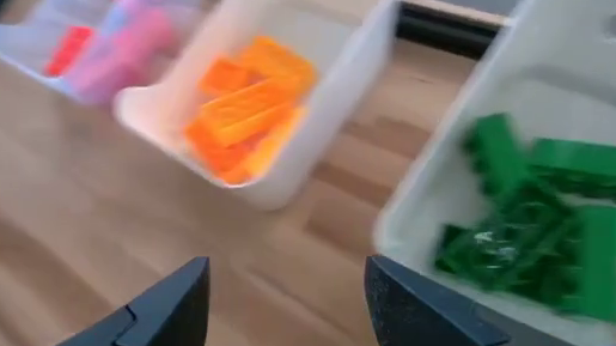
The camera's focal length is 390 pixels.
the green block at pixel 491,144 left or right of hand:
right
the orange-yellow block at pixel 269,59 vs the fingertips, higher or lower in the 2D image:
higher
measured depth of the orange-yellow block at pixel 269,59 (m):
0.333
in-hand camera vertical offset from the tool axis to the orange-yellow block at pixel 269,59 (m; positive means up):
0.055
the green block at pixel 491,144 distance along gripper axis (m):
0.150
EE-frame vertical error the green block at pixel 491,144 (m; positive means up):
0.004
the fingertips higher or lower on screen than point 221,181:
lower
